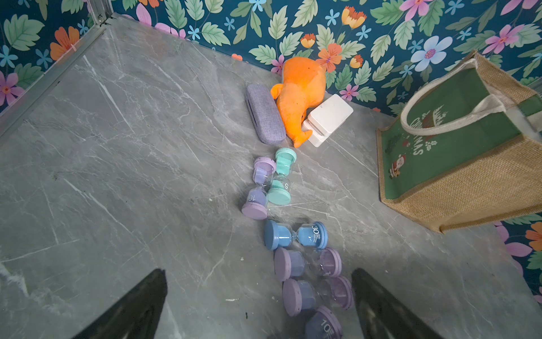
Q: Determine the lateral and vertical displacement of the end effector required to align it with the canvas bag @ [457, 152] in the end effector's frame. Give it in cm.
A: 34.2 right and 3.6 down
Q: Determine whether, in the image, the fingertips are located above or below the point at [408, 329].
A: above
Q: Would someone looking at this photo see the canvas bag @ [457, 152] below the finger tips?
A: no
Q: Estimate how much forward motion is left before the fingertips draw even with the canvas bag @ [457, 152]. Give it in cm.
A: 24.4
